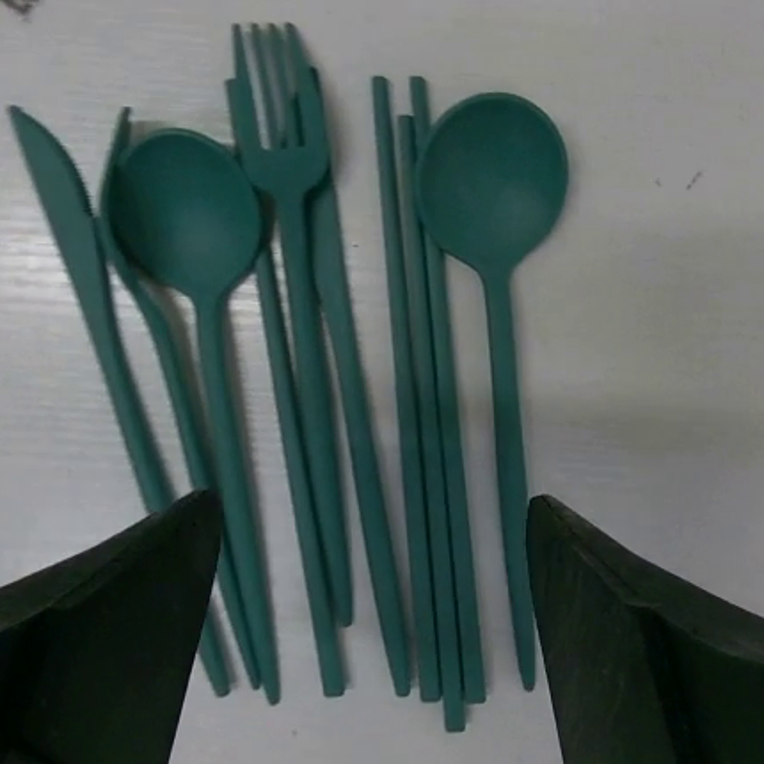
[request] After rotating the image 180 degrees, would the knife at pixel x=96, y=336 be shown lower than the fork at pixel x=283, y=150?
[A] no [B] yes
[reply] A
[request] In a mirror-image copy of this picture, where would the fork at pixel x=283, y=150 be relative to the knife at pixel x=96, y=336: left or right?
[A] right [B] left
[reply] B
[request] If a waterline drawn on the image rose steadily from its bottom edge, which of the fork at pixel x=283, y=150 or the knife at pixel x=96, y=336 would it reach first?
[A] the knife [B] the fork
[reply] A
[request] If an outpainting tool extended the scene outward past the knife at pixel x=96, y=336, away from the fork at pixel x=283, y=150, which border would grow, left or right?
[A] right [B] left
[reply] B
